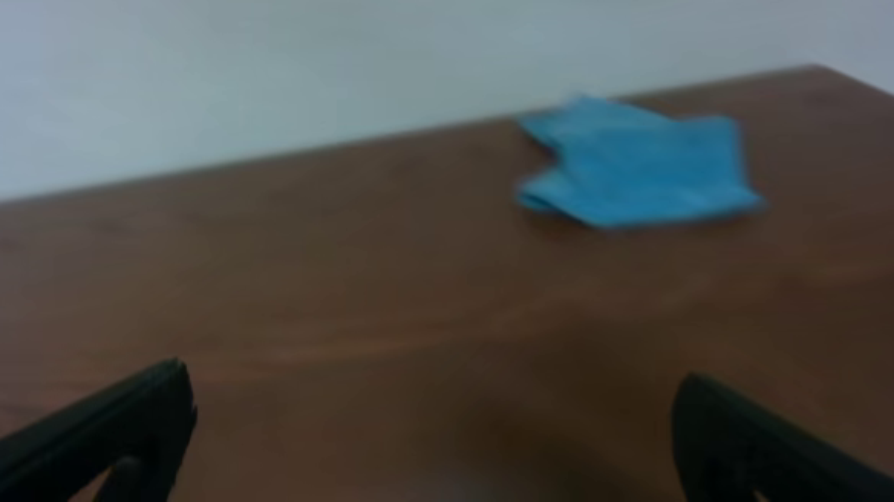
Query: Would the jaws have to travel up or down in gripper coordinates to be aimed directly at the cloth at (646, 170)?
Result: Down.
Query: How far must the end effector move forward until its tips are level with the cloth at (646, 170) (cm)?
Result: 35.9 cm.
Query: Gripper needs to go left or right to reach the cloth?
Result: Right.
